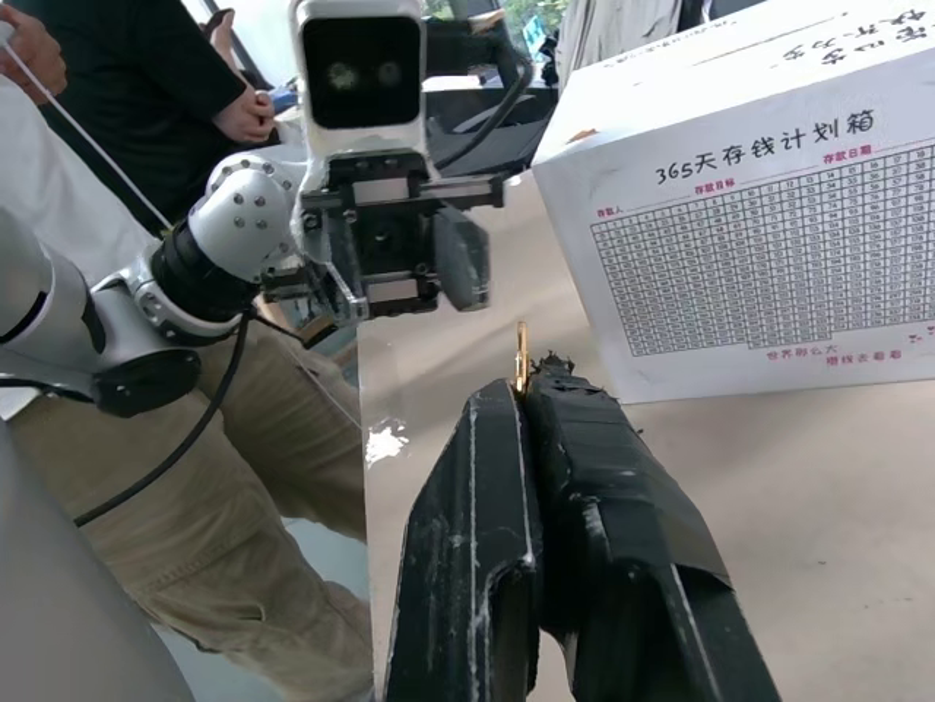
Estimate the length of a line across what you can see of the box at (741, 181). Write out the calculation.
True size ≈ 14.5 cm
Opposite edges: (731, 48), (758, 390)
Size in the image = √((758 − 731)² + (390 − 48)²) = 343 px
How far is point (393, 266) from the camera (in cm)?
22.2
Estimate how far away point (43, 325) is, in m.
0.271
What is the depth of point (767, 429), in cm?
24.8
